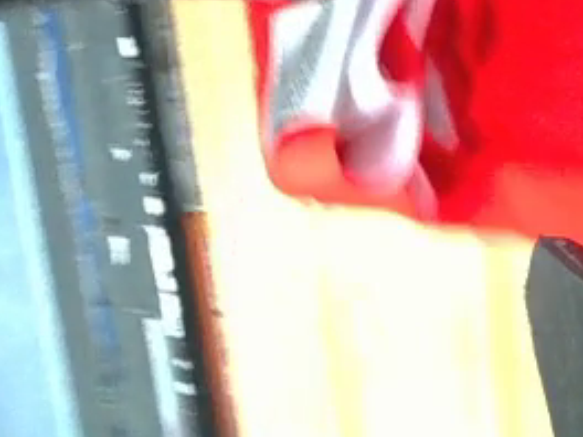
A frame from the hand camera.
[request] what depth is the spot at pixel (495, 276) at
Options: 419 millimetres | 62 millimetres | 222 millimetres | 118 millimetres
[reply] 222 millimetres
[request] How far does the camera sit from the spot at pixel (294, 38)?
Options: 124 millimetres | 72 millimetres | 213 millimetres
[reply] 213 millimetres
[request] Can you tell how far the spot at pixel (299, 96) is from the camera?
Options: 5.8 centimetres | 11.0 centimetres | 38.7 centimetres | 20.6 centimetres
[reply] 20.6 centimetres
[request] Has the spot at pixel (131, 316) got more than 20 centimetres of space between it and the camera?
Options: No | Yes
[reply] Yes
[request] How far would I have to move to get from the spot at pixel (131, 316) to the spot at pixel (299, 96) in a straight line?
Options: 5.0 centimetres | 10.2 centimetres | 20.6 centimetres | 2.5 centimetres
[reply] 20.6 centimetres
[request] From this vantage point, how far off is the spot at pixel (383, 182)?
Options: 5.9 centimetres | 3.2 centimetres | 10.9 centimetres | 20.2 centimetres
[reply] 20.2 centimetres
